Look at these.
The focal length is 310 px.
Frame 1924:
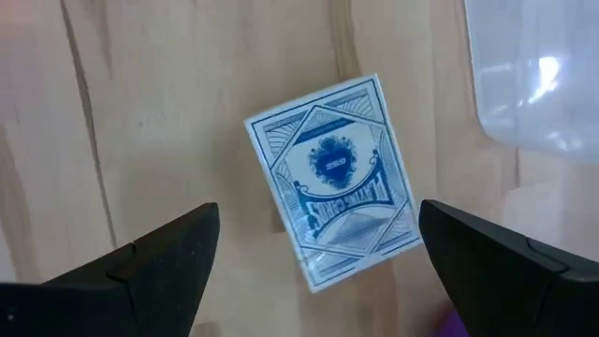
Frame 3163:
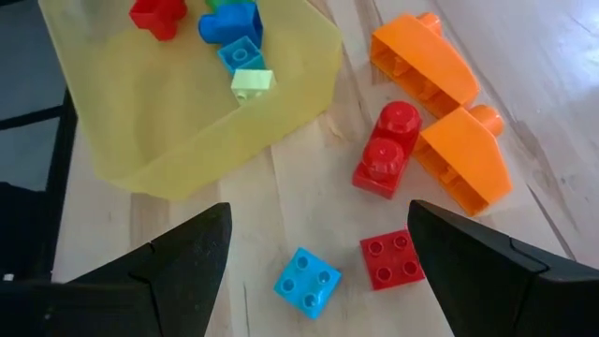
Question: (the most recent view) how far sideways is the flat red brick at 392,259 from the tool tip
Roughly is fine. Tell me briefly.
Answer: 5 cm to the right.

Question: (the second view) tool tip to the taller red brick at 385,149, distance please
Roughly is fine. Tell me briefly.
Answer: 10 cm.

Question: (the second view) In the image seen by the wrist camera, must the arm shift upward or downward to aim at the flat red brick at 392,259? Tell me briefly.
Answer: Down, toward the flat red brick at 392,259.

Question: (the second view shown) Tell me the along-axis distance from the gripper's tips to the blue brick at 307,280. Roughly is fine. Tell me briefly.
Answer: 6 cm along the approach axis.

